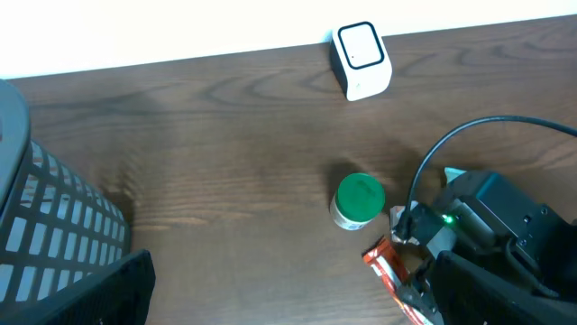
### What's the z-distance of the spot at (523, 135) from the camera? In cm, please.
About 54 centimeters

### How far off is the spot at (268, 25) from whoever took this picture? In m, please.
About 0.58 meters

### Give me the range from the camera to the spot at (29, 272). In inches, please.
About 10 inches

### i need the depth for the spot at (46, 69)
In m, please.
About 0.59 meters

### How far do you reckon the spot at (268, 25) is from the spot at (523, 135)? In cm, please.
About 53 centimeters

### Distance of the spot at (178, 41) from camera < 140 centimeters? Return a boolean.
True

